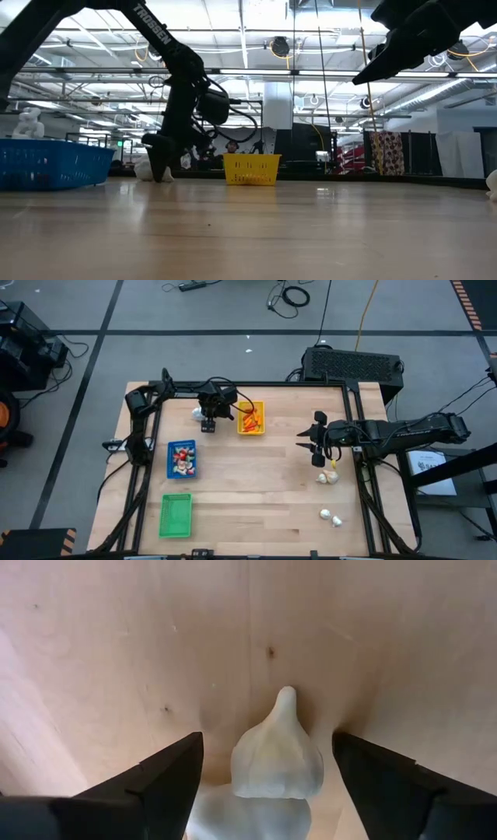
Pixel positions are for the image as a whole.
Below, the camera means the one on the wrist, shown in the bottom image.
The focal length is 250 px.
distance from fingertips to the whitish garlic bulb near (x=277, y=760) (inches) = 1.0
